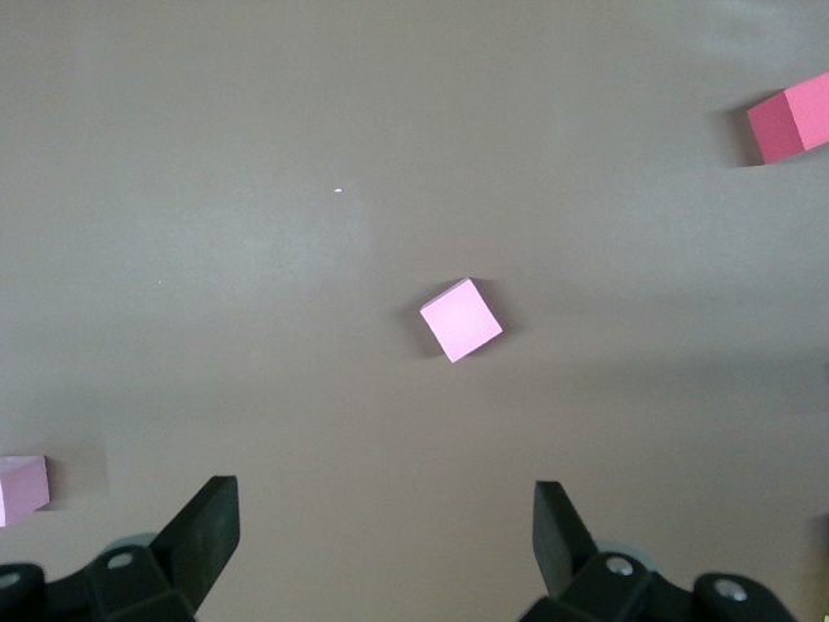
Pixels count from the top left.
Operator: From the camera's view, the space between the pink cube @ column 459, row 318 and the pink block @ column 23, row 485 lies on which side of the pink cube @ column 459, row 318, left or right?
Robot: Left
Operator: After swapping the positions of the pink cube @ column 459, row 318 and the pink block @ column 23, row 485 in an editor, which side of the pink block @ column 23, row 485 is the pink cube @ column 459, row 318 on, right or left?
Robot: Left
